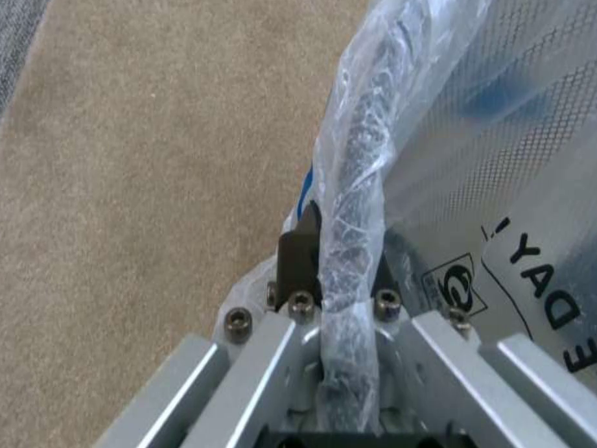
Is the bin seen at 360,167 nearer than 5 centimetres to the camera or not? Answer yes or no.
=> No
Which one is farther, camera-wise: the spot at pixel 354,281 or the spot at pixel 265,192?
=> Of the spot at pixel 354,281 and the spot at pixel 265,192, the one farther from the camera is the spot at pixel 265,192.
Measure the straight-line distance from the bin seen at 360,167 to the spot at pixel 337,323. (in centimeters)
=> The distance from the bin seen at 360,167 to the spot at pixel 337,323 is 3.8 centimetres.
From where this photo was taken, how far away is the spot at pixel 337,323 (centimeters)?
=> Relative to the camera, the spot at pixel 337,323 sits at a depth of 9.6 centimetres.
